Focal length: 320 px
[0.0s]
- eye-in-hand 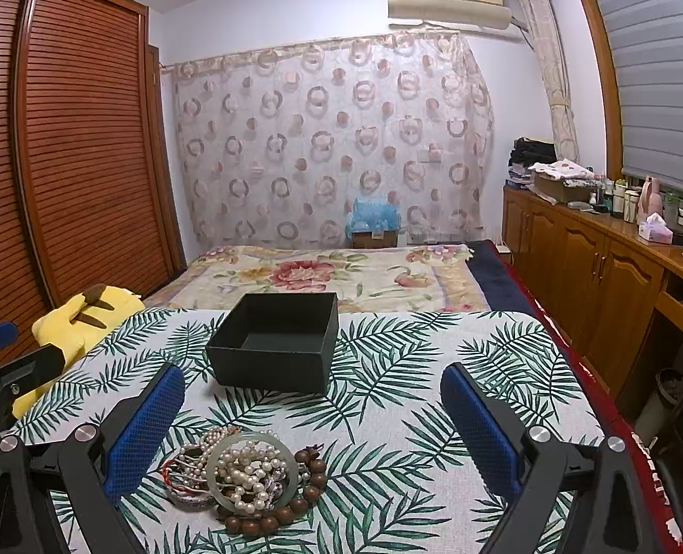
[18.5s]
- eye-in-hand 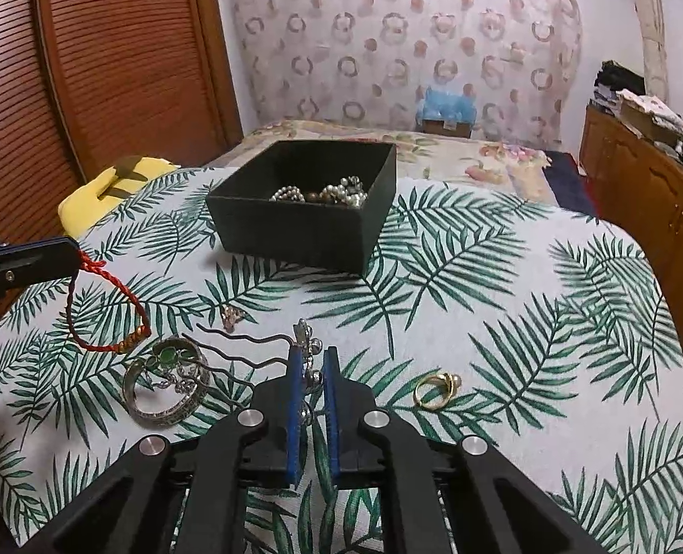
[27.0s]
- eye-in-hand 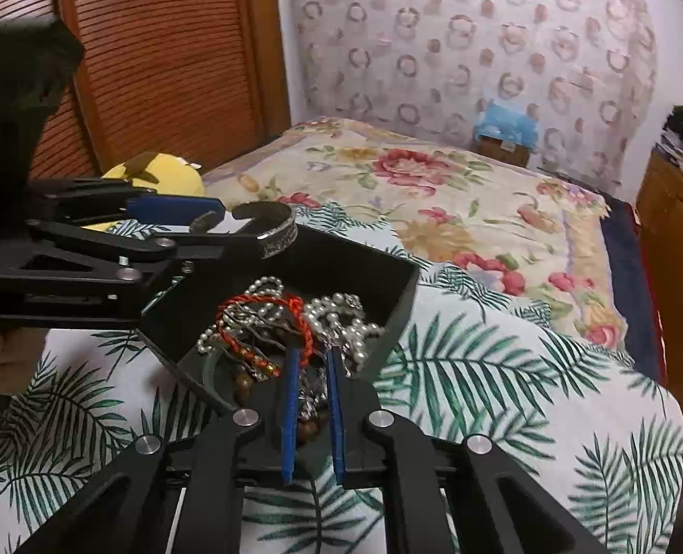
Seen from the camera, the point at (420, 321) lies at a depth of 22 cm.
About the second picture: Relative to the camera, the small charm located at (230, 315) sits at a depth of 20 cm.
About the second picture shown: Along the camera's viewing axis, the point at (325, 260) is 23 cm out.
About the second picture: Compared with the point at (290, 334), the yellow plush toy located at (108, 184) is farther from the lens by 39 cm.
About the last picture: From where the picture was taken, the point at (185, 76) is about 81 cm away.
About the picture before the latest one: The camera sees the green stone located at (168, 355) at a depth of 18 cm.
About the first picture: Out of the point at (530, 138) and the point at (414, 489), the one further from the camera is the point at (530, 138).
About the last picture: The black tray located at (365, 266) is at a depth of 20 cm.
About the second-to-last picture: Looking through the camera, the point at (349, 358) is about 18 cm away.
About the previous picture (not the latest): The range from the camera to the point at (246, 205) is 22 cm.
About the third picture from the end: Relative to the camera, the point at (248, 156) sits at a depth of 209 cm.
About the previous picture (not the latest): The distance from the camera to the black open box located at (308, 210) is 20 cm.
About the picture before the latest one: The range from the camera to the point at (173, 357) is 18 cm.
